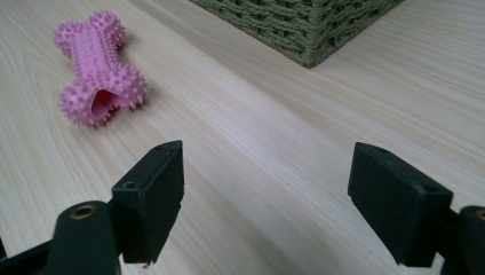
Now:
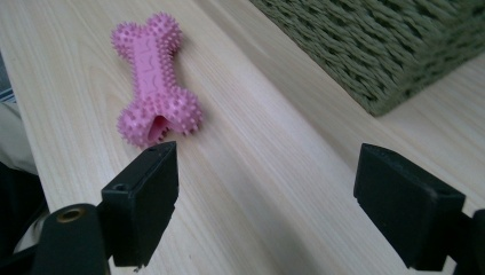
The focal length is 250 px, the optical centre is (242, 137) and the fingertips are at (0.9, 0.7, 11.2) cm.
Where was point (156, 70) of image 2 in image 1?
[98, 53]
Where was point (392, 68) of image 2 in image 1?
[306, 10]
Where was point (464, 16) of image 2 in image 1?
out of view
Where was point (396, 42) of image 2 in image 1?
out of view
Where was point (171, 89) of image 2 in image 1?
[111, 66]
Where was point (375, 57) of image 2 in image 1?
[292, 8]
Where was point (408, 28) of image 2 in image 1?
out of view
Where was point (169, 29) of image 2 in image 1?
[111, 23]
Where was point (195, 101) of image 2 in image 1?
[136, 72]
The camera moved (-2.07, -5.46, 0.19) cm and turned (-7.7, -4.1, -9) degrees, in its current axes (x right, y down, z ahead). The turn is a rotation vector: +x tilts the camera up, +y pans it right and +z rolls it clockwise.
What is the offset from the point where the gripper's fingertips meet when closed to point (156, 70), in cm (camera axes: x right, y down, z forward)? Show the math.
Same point in image 1: (98, 53)
Lens distortion: small
Corrected for the turn = (98, 53) rotated by (7.7, 4.1, 9) degrees = (131, -4)
Parallax in y = -4 − 70 = -74 px
Pixels from centre = -4 − 137 = -141 px
Depth = (focal length × move down − pixels from centre × move ahead) ÷ parallax = (250 × (-5.46) − (-141) × 0.19) ÷ (-74) = (-1365 − (-26.79)) ÷ (-74) = -1338.21 ÷ (-74) = 18.1 cm
Right of the camera = (x − centre x) × depth ÷ focal length = (156 − 242) × 18.1 ÷ 250 = -6.2 cm
Down from the camera = (y − centre y) × depth ÷ focal length = (70 − 137) × 18.1 ÷ 250 = -4.9 cm
From the fingertips = (right, down, depth) − fingertips = (-6.2, -4.9, 18.1) − (0.9, 0.7, 11.2) = (-7.1, -5.6, 6.9) cm
If I closed now, would that point be between the fingertips? no
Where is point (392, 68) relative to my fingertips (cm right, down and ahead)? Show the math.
Same point in image 1: (306, 10)
Lens distortion: small
Corrected for the turn = (306, 10) rotated by (7.7, 4.1, 9) degrees = (356, -25)
Parallax in y = -25 − 68 = -93 px
Pixels from centre = -25 − 137 = -162 px
Depth = (focal length × move down − pixels from centre × move ahead) ÷ parallax = (250 × (-5.46) − (-162) × 0.19) ÷ (-93) = (-1365 − (-30.78)) ÷ (-93) = -1334.22 ÷ (-93) = 14.3 cm
Right of the camera = (x − centre x) × depth ÷ focal length = (392 − 242) × 14.3 ÷ 250 = 8.6 cm
Down from the camera = (y − centre y) × depth ÷ focal length = (68 − 137) × 14.3 ÷ 250 = -3.9 cm
From the fingertips = (right, down, depth) − fingertips = (8.6, -3.9, 14.3) − (0.9, 0.7, 11.2) = (7.7, -4.6, 3.1) cm
If I closed now, would that point be between the fingertips? no
